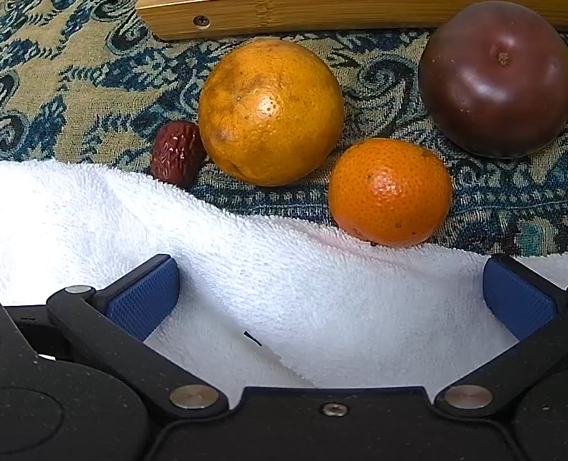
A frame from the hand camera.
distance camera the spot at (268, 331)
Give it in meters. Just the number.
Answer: 0.140
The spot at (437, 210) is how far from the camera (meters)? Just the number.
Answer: 0.144
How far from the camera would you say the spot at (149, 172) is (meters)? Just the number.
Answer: 0.188
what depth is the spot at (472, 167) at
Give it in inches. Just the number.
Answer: 6.8
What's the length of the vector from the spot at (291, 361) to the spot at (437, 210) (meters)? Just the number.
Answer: 0.066
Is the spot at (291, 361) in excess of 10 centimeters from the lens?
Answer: Yes
